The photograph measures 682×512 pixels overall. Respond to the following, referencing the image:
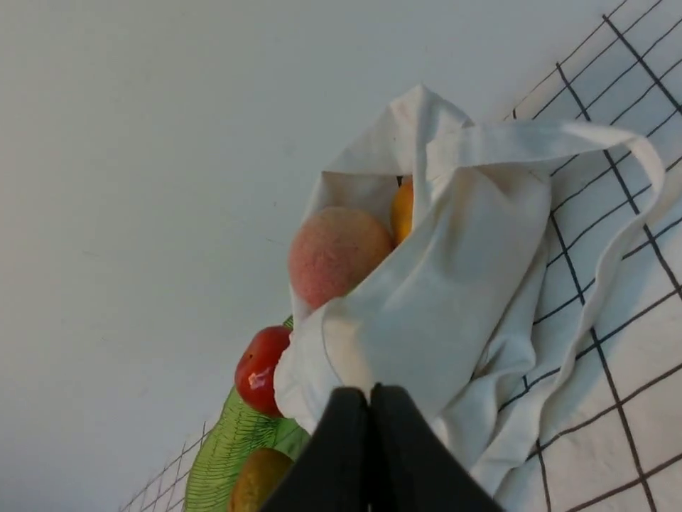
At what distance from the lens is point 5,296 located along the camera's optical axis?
2.336ft

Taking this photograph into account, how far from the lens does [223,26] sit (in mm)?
537

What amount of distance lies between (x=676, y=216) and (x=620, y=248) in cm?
3.1

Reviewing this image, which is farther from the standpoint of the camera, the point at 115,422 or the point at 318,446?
the point at 115,422

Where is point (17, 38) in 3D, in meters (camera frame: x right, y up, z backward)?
(-0.268, 0.180, -0.544)

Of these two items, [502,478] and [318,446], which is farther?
[502,478]

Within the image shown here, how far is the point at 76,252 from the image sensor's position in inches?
26.68

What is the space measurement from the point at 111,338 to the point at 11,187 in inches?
8.19

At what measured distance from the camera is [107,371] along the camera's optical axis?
2.568 feet

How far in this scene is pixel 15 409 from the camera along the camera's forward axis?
82.6 centimetres

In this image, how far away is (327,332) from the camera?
335 millimetres

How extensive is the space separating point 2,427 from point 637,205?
0.816 metres

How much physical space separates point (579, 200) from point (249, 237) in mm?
351

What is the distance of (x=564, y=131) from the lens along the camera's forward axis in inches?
13.69

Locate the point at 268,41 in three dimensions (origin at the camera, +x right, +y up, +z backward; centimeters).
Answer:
(-6.1, 17.9, -54.3)

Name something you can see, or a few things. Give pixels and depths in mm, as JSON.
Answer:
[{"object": "peach", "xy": [334, 252], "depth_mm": 419}, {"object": "bag", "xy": [448, 298], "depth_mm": 341}]

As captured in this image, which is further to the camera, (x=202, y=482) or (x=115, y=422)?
(x=115, y=422)

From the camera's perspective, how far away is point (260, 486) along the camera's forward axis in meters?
0.500
